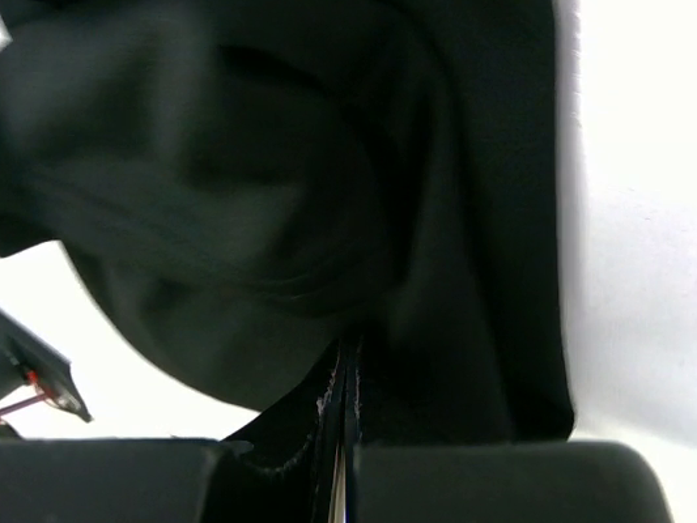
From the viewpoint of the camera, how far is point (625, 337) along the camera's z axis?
0.350 feet

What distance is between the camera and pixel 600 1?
8.0 cm

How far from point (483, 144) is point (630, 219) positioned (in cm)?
3.1

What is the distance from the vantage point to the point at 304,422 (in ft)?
0.280

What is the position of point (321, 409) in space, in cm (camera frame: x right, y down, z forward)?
(-0.5, 2.7, 9.2)

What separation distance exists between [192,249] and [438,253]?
0.192ft

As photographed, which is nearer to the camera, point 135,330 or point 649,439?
point 649,439

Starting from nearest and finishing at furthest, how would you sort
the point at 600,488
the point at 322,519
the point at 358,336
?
the point at 600,488
the point at 322,519
the point at 358,336

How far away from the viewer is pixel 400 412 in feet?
0.295

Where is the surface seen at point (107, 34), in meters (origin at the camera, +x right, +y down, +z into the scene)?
(-0.051, -0.048, 0.113)

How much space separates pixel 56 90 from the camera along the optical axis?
126 millimetres

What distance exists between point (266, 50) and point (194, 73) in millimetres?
14

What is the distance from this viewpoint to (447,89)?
0.096 meters

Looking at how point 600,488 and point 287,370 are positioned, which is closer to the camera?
point 600,488

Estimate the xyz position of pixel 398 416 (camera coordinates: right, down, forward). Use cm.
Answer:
(0.9, 2.7, 8.7)

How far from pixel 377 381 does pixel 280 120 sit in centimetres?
5.5

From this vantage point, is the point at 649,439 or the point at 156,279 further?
the point at 156,279

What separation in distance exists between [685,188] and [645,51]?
2.4cm

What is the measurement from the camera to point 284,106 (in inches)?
3.71

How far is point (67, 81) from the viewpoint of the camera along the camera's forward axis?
0.123m

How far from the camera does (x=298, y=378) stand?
6.27 inches

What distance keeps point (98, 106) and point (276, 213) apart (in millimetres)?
54

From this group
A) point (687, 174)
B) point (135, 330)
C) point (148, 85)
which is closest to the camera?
point (687, 174)
